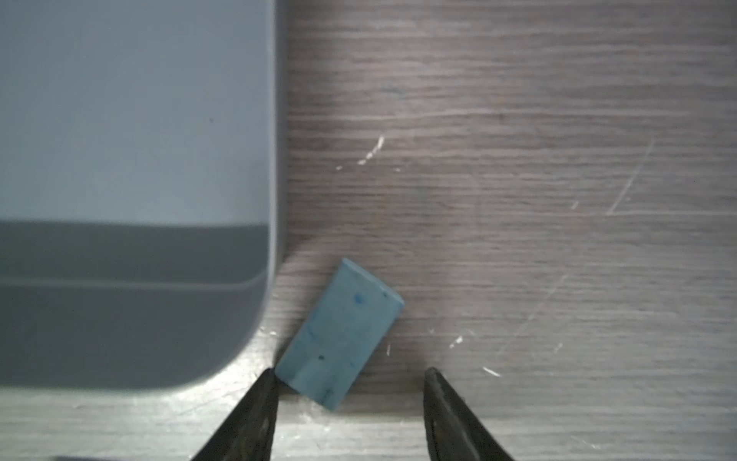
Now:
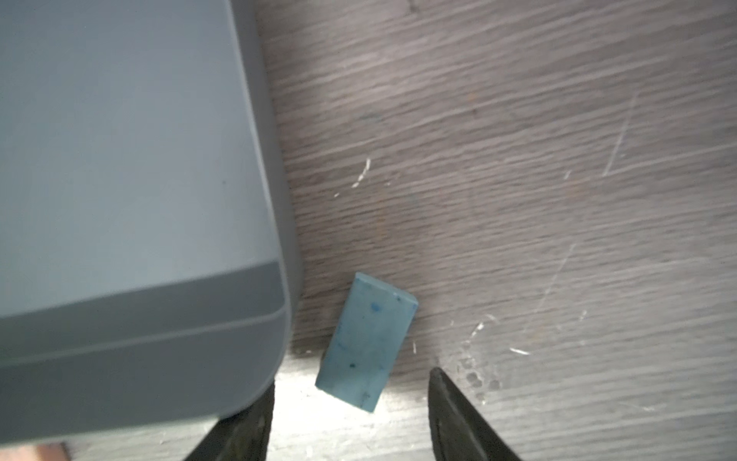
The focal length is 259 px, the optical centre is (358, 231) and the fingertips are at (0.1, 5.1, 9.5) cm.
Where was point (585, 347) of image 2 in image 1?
[553, 378]
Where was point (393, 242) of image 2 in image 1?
[389, 234]
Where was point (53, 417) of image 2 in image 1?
out of view
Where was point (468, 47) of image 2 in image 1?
[510, 46]
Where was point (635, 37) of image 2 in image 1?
[666, 85]
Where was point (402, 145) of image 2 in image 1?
[420, 131]
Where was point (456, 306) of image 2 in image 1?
[439, 315]
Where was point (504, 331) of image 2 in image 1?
[481, 349]
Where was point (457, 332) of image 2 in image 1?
[435, 341]
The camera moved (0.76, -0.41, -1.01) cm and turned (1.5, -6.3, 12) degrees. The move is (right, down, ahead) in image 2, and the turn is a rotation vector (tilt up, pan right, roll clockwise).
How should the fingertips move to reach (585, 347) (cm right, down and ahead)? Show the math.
Same point in image 1: (553, 378)
Lens distortion: small
Without the rotation = (553, 378) rotated by (-1.5, 6.3, -12) degrees = (637, 351)
Shift in x = 637 - 585 = 52 px
Pixels from centre = 637 - 358 = 279 px
Depth = (focal length × move right - pixels from centre × move ahead) / shift = (259 × 0.76 - 279 × (-1.01)) / 52 = (196.84 - (-281.79)) / 52 = 478.63 / 52 = 9.2 cm
Right of the camera ≈ 8.1 cm
Down from the camera ≈ 3.9 cm
From the fingertips = (right, down, depth) - fingertips = (8.1, 3.9, 9.2) - (0.1, 5.1, 9.5) = (8.0, -1.2, -0.3) cm
If I closed now, would that point be between the fingertips? no
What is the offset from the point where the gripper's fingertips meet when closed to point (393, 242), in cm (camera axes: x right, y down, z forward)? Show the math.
Same point in image 1: (389, 234)
Lens distortion: small
Without the rotation = (389, 234) rotated by (-1.5, 6.3, -12) degrees = (419, 231)
Shift in x = 419 - 393 = 26 px
Pixels from centre = 419 - 358 = 61 px
Depth = (focal length × move right - pixels from centre × move ahead) / shift = (259 × 0.76 - 61 × (-1.01)) / 26 = (196.84 - (-61.61)) / 26 = 258.45 / 26 = 9.9 cm
Right of the camera = (x - centre x) × depth / focal length = (393 - 358) × 9.9 / 259 = 1.3 cm
Down from the camera = (y - centre y) × depth / focal length = (242 - 231) × 9.9 / 259 = 0.4 cm
From the fingertips = (right, down, depth) - fingertips = (1.3, 0.4, 9.9) - (0.1, 5.1, 9.5) = (1.2, -4.7, 0.4) cm
If I closed now, would that point be between the fingertips? no
